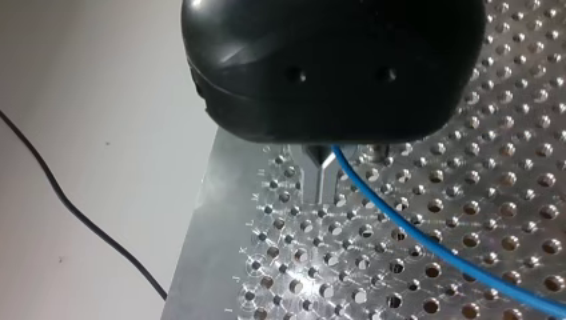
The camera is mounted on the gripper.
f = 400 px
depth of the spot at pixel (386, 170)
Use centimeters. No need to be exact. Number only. 27
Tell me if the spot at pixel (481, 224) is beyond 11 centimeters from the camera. yes
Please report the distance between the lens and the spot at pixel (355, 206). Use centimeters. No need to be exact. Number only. 27
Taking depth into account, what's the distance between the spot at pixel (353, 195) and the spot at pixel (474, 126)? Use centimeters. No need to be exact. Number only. 9
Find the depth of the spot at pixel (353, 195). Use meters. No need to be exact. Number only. 0.27
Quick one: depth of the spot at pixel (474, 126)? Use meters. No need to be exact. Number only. 0.27
